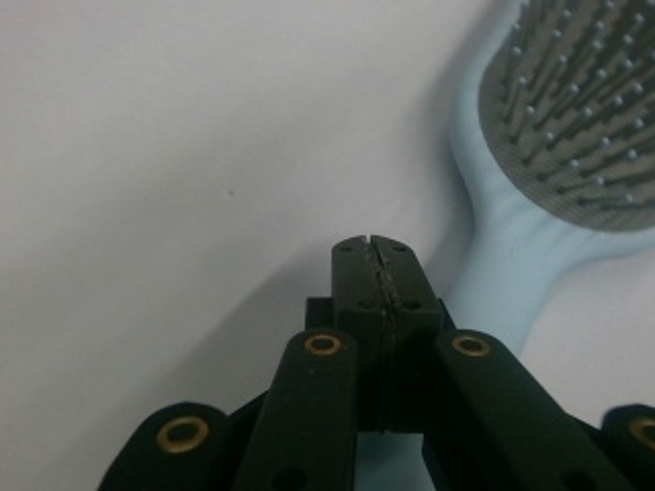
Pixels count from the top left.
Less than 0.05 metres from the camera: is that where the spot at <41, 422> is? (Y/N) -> N
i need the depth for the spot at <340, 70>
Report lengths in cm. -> From where the picture was taken, the spot at <340, 70> is about 14.2 centimetres away.
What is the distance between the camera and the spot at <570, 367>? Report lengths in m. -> The depth of the spot at <570, 367> is 0.117 metres.
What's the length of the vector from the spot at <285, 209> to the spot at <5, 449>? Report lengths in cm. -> A string stretched from the spot at <285, 209> to the spot at <5, 449> would measure 9.1 centimetres.
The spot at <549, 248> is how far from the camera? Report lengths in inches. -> The spot at <549, 248> is at a depth of 3.9 inches.
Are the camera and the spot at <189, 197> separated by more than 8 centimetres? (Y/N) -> Y
